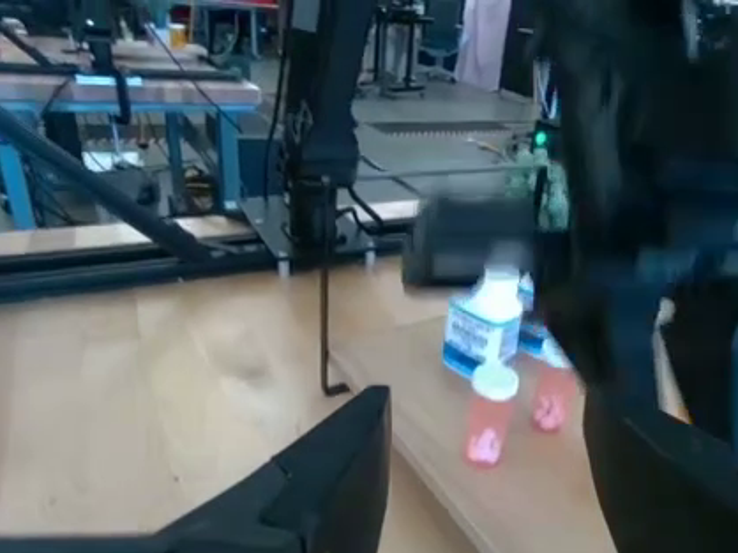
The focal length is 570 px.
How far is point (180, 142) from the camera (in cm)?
280.0
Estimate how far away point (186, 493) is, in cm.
36.6
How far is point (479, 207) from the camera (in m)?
0.17
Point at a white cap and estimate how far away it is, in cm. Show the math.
Location: (493, 377)
Opposite edges: (472, 381), (518, 381)
Apparent size = 518 − 472 = 46 px
Real size ≈ 2.8 cm
Distance from the camera = focal length × real size ÷ apparent size = 570 × 2.8 ÷ 46 = 34.7 cm
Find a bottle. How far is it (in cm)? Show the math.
Location: (486, 311)
Opposite edges: (448, 317), (520, 326)
Apparent size = √((520 − 448)² + (326 − 317)²) = 73 px
Real size ≈ 5.3 cm
Distance from the camera = focal length × real size ÷ apparent size = 570 × 5.3 ÷ 73 = 41.4 cm
